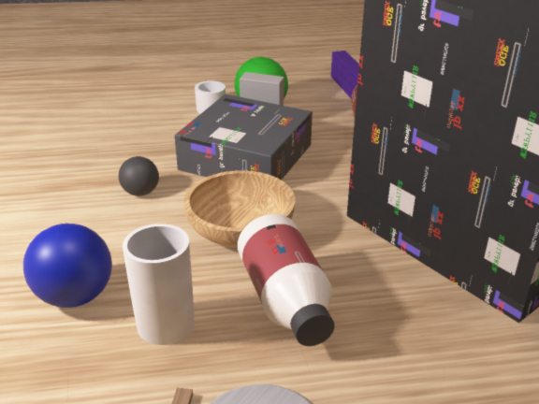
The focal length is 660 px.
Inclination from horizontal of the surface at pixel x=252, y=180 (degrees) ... 83 degrees
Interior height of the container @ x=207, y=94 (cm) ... 2 centimeters
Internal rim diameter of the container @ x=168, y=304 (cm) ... 4 centimeters
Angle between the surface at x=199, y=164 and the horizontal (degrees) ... 90 degrees
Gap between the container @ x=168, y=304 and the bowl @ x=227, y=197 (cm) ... 7 centimeters
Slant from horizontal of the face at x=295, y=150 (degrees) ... 90 degrees
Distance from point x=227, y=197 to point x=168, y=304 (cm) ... 19 centimeters
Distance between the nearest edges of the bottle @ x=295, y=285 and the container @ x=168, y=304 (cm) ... 5 centimeters
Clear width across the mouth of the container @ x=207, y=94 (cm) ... 3 centimeters
